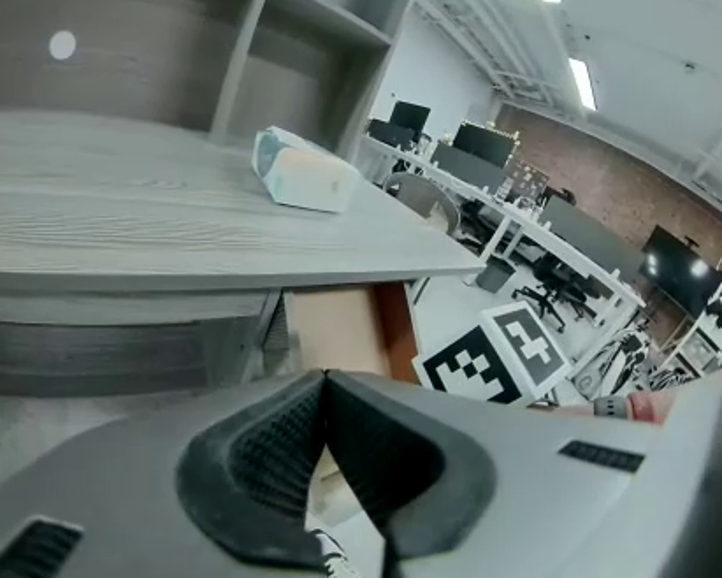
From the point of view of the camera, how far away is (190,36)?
257 millimetres

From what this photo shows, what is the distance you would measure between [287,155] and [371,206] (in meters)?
0.175

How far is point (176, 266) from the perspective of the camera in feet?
0.390

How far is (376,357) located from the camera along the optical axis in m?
0.371

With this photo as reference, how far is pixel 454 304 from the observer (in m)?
1.979

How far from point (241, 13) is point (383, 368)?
23.58 inches

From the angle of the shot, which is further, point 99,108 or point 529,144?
point 529,144

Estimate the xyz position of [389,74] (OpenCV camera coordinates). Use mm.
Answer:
(457, -2701, 2747)

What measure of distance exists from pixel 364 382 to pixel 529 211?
95.87 inches

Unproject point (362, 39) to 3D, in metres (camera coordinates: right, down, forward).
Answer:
(0.021, -0.449, 0.358)

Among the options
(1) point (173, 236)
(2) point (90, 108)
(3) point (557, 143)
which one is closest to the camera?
(1) point (173, 236)

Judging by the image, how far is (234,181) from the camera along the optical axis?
0.237 meters

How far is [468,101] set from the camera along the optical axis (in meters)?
3.673

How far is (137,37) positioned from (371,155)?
11.517 feet

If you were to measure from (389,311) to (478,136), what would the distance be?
7.983 ft

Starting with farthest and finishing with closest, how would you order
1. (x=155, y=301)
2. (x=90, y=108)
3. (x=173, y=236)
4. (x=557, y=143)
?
1. (x=557, y=143)
2. (x=90, y=108)
3. (x=155, y=301)
4. (x=173, y=236)

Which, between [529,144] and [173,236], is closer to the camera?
[173,236]

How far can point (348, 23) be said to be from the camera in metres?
0.304

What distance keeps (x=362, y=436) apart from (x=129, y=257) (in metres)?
0.138

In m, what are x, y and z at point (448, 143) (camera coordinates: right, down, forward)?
(0.898, -1.381, 2.318)

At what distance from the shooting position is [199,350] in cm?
49.5

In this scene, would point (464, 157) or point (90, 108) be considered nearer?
point (90, 108)

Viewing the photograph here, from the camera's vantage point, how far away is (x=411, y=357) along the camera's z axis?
1.172ft
